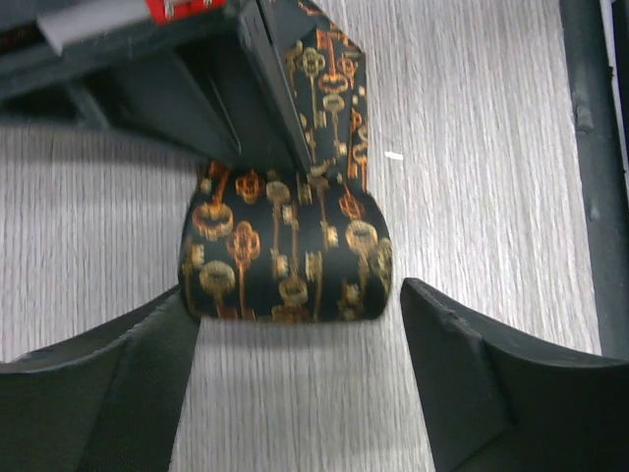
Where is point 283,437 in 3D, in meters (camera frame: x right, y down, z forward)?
(-0.014, 0.086, 0.166)

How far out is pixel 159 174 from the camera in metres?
0.175

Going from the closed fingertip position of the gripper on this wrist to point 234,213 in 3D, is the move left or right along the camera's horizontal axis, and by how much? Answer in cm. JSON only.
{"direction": "left", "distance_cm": 2.5}

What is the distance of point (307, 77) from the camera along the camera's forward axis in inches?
6.32

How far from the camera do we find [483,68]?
0.194 m

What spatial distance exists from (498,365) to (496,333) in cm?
1.4

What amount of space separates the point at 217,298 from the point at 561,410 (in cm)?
9.9

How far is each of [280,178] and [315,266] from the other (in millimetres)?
40

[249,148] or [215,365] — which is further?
[215,365]

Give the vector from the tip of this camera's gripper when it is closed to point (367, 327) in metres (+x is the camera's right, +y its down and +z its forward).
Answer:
(0.027, 0.022, 0.025)

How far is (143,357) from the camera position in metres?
0.094

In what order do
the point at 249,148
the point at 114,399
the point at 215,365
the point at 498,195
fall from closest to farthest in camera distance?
the point at 114,399
the point at 249,148
the point at 215,365
the point at 498,195

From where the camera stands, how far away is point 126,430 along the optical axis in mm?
85

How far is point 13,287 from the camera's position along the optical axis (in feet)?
0.538

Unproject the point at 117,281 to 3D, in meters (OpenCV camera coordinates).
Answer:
(-0.087, 0.019, 0.168)

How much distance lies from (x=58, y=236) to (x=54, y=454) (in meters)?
0.130

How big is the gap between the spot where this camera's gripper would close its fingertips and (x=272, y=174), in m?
0.045

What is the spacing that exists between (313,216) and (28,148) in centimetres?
13.7

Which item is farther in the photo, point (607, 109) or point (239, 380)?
point (607, 109)

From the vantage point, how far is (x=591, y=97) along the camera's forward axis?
19.8 centimetres

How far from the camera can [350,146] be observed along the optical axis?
0.161 meters

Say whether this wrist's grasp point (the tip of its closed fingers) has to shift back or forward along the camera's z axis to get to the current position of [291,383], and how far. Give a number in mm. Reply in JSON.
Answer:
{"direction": "forward", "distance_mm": 19}

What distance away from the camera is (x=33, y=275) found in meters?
0.165

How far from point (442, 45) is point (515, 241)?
10.4 centimetres

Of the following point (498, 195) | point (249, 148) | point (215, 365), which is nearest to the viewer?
point (249, 148)

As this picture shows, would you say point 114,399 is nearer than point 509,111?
Yes

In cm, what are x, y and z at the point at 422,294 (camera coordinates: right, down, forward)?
(3.5, 1.9, 12.8)
